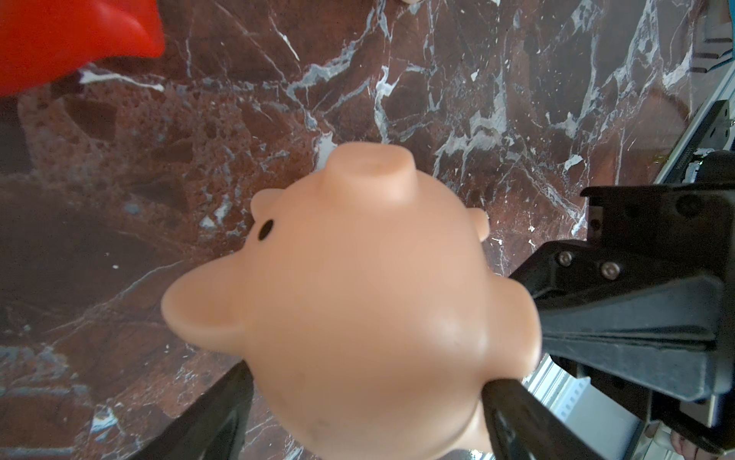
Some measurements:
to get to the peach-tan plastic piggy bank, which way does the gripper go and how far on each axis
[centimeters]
left 0.1, then up 4.1, then back 1.2
